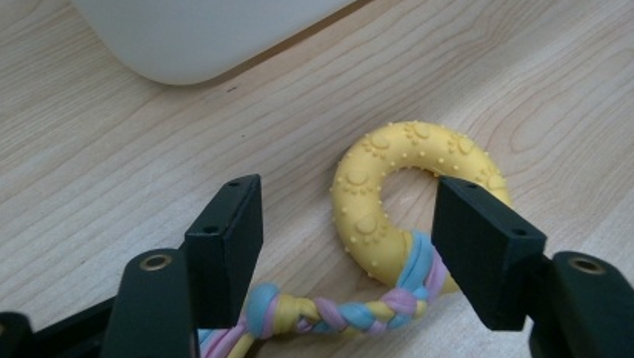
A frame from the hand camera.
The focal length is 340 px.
Looking through the camera, point (405, 251) is about 112 millimeters away.
The estimated depth of point (320, 232) from the camera is 136 millimeters.
From where the picture was taken, point (340, 134) is about 154 millimeters away.
The z-distance from the camera to point (205, 20) is 126 millimeters.
Along the camera's viewing axis, point (613, 17) is 193 millimeters out.
In this image, the depth of point (222, 163) is roughly 146 millimeters.
The camera sees point (342, 149) at a depth of 151 millimeters.
